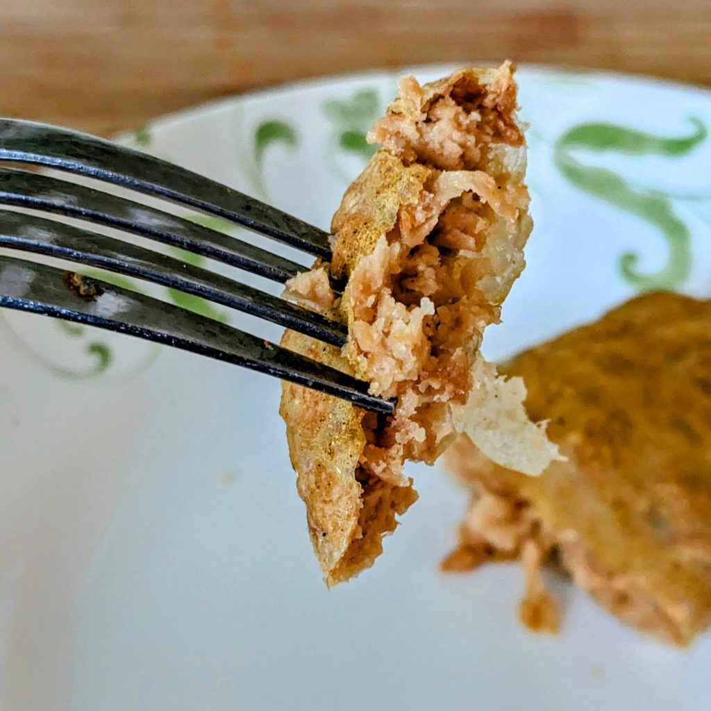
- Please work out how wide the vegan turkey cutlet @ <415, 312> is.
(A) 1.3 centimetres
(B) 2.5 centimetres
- B
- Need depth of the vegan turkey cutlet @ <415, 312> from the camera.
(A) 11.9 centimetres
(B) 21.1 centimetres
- A
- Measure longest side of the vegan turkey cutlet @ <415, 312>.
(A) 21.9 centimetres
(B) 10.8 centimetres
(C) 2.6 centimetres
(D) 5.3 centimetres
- D
